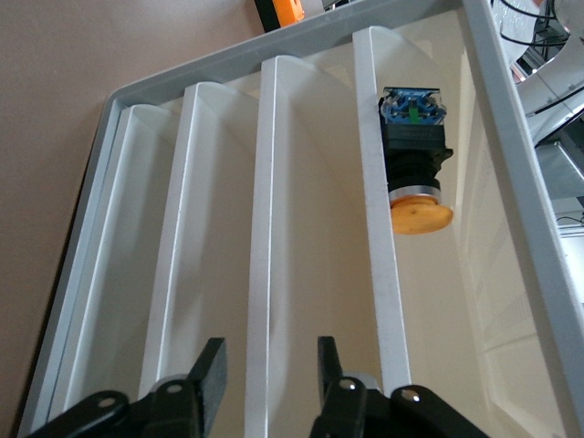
Where in the image do you see the drawer, and how far from the camera (in centimeters)? <264, 228>, 20cm
Taking the point at <95, 99> as the closer one, how much farther is the point at <568, 81> (centimeters)? No need to be exact. about 33cm
what depth is the point at <189, 172> at
Use centimeters. No need to be exact. about 24cm
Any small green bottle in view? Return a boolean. false
At which pixel can you see a black-and-orange switch, and how far away, in centimeters? <415, 154>, 18cm
